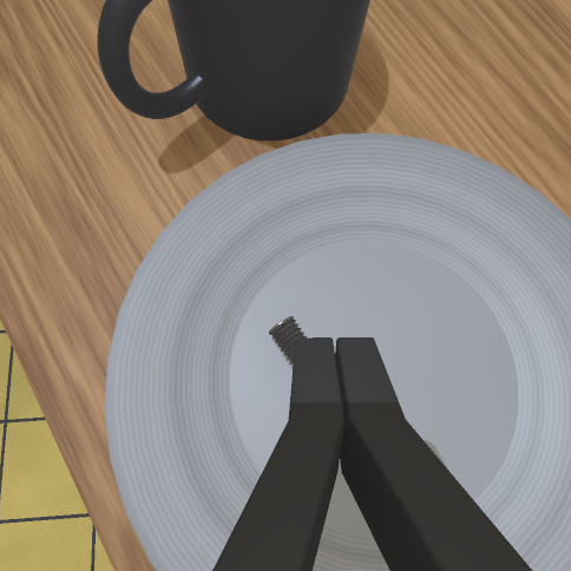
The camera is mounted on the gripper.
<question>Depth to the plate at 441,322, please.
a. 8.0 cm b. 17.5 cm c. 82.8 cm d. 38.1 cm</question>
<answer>b. 17.5 cm</answer>
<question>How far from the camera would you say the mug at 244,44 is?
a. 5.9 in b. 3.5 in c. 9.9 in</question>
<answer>a. 5.9 in</answer>
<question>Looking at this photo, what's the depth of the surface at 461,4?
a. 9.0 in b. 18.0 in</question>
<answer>a. 9.0 in</answer>
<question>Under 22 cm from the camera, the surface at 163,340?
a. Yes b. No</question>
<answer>a. Yes</answer>
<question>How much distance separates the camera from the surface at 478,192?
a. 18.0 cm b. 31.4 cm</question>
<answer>a. 18.0 cm</answer>
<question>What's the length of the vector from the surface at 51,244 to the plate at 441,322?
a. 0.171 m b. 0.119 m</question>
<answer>a. 0.171 m</answer>
